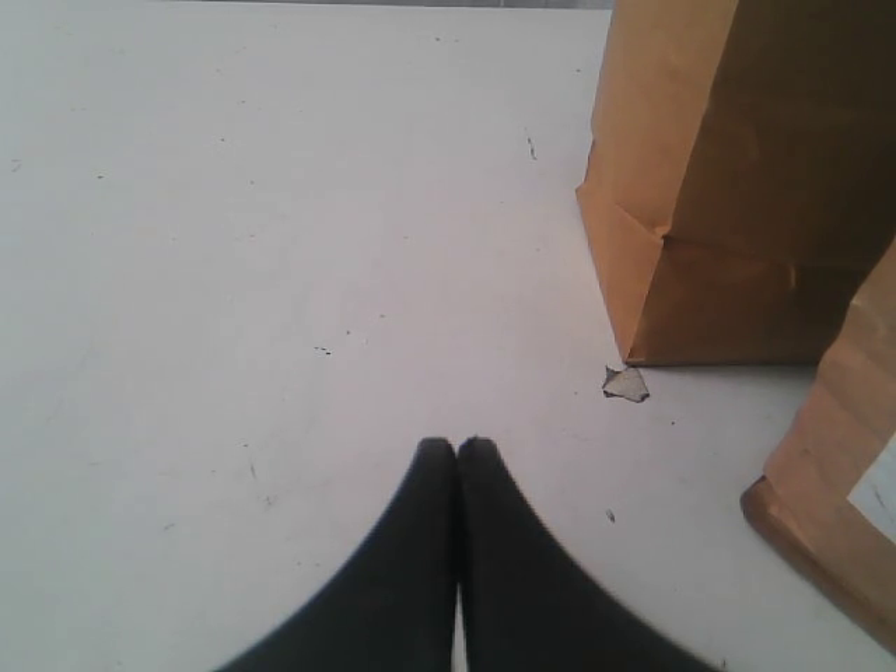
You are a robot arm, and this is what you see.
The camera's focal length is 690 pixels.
- Say how far the tool tip is from the small paper scrap at x=626, y=385. Answer in a sentence.
- From the fingertips, the distance to the small paper scrap at x=626, y=385 comes to 209 millimeters.
- How far in the gripper's pointing direction does the bag at x=742, y=184 lie beyond the fingertips? Answer in a sentence.
- The approach depth from the fingertips to the bag at x=742, y=184 is about 153 millimeters.
- Must the end effector translate rightward to align with the bag at x=742, y=184?
- Yep
